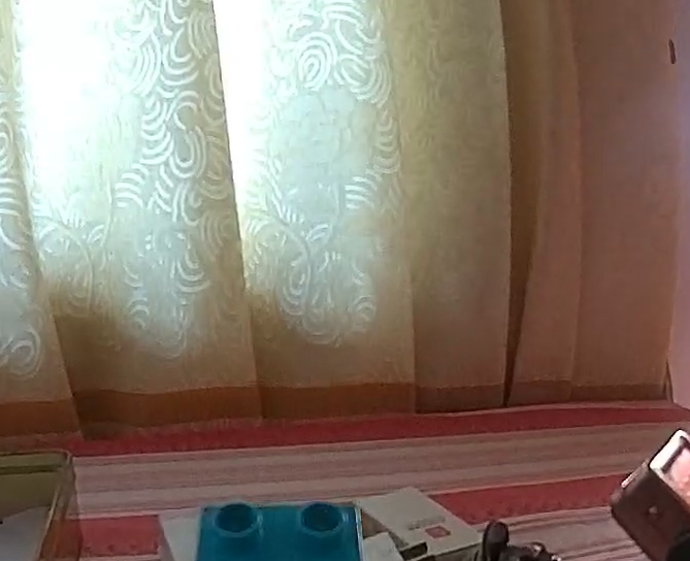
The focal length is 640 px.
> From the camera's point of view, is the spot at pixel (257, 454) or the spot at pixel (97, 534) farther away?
The spot at pixel (257, 454).
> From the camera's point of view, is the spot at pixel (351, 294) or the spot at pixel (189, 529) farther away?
The spot at pixel (351, 294).
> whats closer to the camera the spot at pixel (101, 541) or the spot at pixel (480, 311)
The spot at pixel (101, 541).
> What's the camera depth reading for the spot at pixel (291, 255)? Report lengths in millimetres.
548 millimetres.
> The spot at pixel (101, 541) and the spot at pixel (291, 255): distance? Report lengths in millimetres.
301 millimetres.
